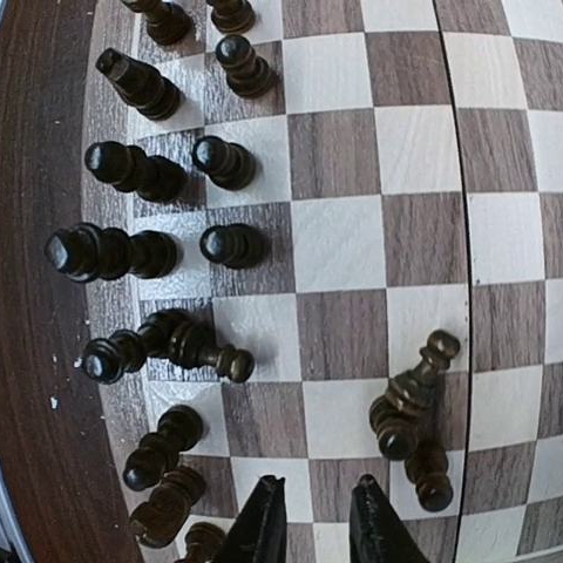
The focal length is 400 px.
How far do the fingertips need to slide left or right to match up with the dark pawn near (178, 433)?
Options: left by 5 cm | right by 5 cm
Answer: left by 5 cm
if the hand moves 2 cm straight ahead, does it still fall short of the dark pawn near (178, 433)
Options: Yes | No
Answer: Yes
